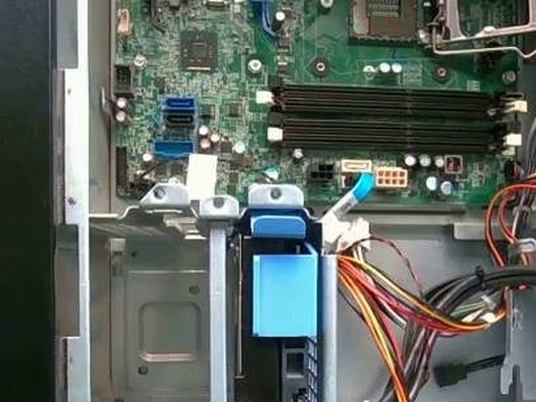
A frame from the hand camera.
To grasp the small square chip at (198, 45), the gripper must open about 0.021 meters.
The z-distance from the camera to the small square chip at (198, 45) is 0.297 meters.
